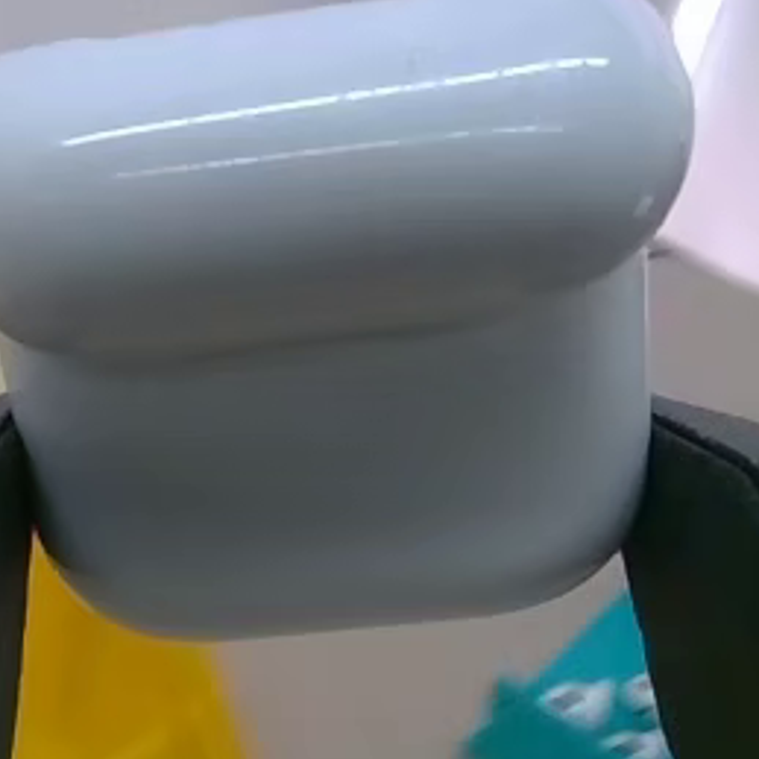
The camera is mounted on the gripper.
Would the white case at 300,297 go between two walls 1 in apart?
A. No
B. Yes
A
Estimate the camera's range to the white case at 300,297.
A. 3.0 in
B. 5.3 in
A
